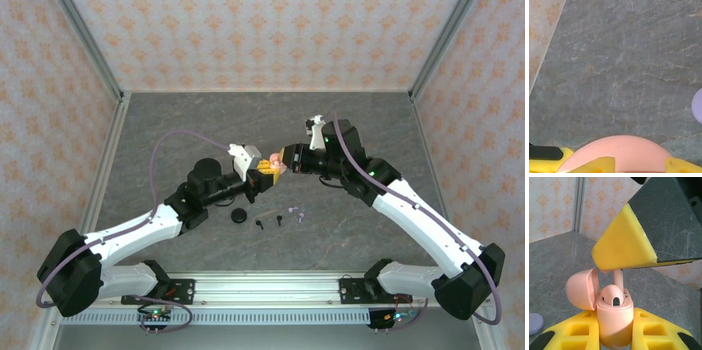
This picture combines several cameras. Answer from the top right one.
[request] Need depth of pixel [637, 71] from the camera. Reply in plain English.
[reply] Depth: 49.3 cm.
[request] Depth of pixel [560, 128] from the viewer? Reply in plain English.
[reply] Looks like 59.6 cm.
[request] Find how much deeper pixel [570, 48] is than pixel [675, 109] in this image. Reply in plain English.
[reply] Around 22.1 cm, I think.
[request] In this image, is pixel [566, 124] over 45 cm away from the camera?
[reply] yes
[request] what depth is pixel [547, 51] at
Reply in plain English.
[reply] 70.9 cm from the camera.
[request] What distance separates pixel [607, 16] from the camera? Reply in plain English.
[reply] I'd estimate 58.8 cm.
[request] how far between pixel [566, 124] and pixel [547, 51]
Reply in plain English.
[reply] Roughly 20.3 cm.
